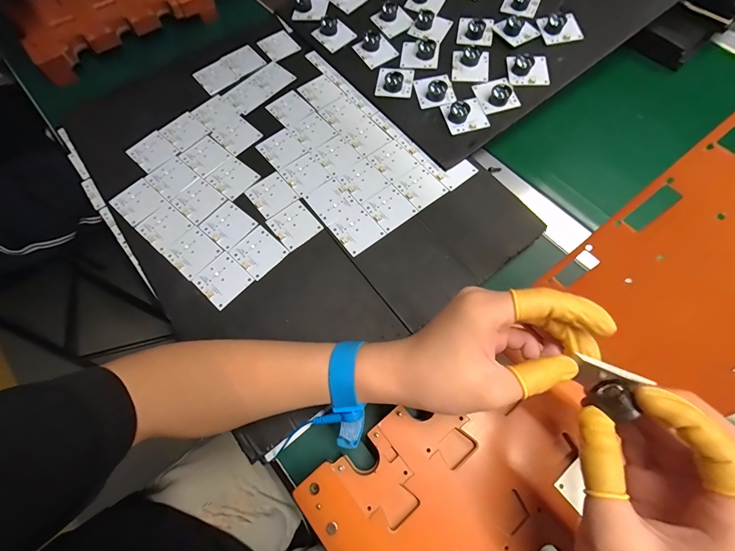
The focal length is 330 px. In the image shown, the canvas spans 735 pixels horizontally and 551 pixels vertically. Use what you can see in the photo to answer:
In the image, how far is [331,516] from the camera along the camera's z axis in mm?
244

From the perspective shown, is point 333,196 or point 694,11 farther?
point 694,11

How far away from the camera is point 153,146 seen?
390mm

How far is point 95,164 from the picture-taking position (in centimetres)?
58.0

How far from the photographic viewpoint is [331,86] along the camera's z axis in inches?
16.77

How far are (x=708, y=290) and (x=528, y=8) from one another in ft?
1.38

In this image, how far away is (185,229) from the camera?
1.150 ft

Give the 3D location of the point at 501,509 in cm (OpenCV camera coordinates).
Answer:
(9.8, 17.2, 24.6)

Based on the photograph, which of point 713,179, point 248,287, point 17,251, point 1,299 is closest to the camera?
point 713,179

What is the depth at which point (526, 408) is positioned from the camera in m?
0.27

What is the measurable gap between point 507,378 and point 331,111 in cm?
36.3

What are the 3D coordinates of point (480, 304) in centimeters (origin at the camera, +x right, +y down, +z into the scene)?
(6.9, 1.8, 20.5)

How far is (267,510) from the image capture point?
1.396 ft

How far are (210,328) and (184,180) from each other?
17.6 cm

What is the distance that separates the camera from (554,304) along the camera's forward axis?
0.20 metres

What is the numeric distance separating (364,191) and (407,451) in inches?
10.16

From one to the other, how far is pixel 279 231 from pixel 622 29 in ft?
1.60

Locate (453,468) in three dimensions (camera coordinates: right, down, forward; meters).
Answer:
(0.066, 0.148, 0.257)

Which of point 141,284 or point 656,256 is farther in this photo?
point 141,284

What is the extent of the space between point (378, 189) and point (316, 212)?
73 millimetres

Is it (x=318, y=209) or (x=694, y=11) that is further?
(x=694, y=11)

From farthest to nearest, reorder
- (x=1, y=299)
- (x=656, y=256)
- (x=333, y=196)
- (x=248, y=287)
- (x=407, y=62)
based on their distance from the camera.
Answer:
(x=1, y=299) → (x=407, y=62) → (x=333, y=196) → (x=248, y=287) → (x=656, y=256)

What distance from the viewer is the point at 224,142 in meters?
0.40
